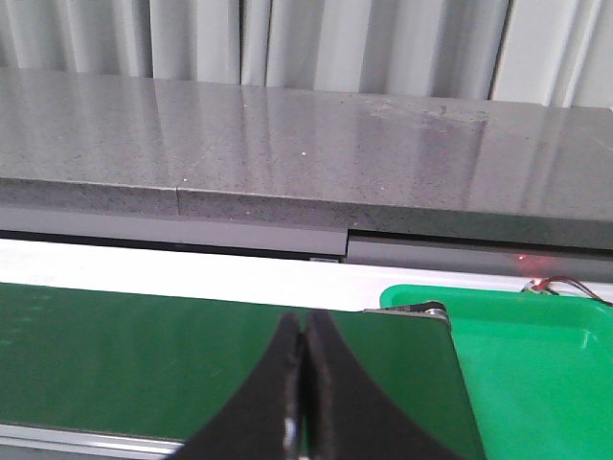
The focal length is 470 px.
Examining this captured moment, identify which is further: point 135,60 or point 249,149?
point 135,60

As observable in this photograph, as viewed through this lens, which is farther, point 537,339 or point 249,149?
point 249,149

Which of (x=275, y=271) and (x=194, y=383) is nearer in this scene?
(x=194, y=383)

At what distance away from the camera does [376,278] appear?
0.605m

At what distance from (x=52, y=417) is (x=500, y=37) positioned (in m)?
1.093

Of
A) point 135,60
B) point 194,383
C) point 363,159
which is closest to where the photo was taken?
point 194,383

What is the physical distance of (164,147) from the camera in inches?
28.75

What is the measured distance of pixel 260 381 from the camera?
0.079m

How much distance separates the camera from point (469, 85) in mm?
1110

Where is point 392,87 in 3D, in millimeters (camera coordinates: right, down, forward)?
(214, -316, 1139)

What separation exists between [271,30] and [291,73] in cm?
10.7

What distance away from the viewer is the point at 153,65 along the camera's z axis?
1122 mm

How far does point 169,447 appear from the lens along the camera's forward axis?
0.311 m

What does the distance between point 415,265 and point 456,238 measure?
0.065 meters

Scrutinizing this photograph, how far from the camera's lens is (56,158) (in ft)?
2.194

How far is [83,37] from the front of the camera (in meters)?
1.105

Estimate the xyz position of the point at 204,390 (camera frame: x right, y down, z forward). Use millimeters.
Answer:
(-73, 126, 349)

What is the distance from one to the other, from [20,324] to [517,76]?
1.073 m

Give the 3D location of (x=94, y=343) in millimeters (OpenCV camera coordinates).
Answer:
(-170, 101, 386)

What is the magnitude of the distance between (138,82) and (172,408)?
36.14 inches

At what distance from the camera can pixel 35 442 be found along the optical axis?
0.319 meters

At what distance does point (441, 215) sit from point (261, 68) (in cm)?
67.7

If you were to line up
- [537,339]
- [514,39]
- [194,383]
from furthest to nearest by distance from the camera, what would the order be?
[514,39] → [537,339] → [194,383]
